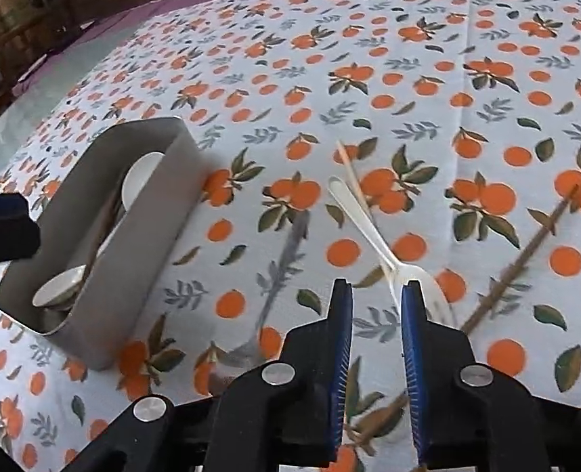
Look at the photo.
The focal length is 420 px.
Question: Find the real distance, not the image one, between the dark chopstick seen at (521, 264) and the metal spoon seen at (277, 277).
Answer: 15.2 centimeters.

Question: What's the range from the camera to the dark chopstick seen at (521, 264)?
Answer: 21.5 centimeters.

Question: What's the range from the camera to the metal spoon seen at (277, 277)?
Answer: 27.2 centimeters.

